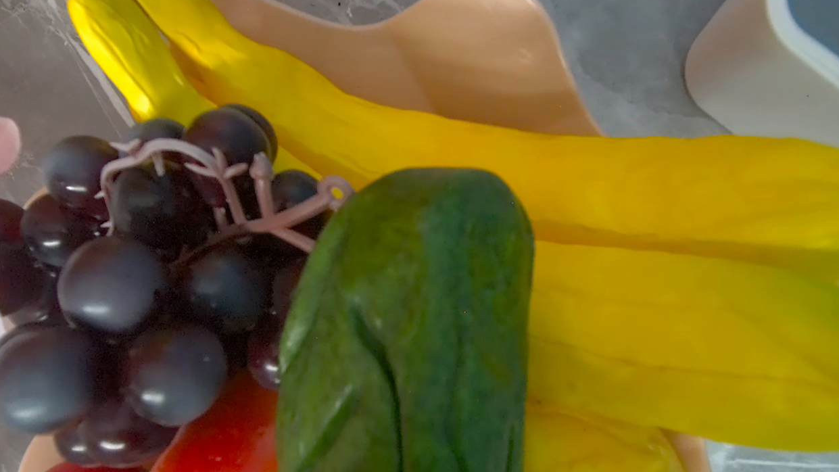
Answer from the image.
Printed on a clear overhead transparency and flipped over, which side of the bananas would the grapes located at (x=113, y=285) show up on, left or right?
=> right
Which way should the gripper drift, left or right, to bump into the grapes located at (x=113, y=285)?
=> left
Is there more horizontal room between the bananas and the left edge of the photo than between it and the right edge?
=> yes
